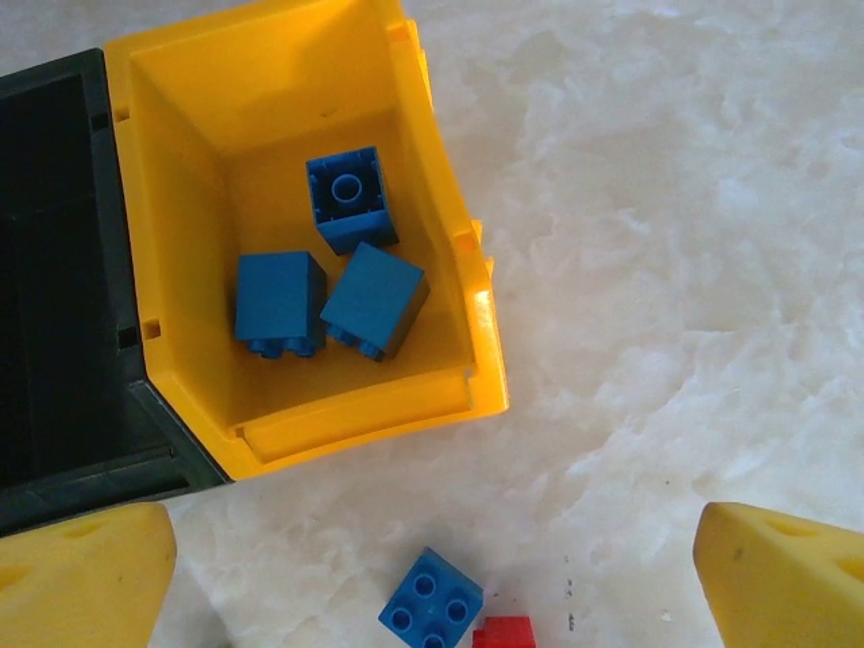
[request] Say whether the blue brick at (x=375, y=300) is more than 50 mm off the line the gripper points along.
[reply] no
[request] From the gripper's fingertips, is the smooth yellow-orange open-topped plastic bin at (x=230, y=97) at most 100 mm away in a straight line?
[reply] no
[request] where is the blue brick at (x=375, y=300) relative to the small blue lego at (x=346, y=182) in camera left/right, up/down, forward/back terms?
[reply] right: 13 mm; down: 51 mm; back: 4 mm
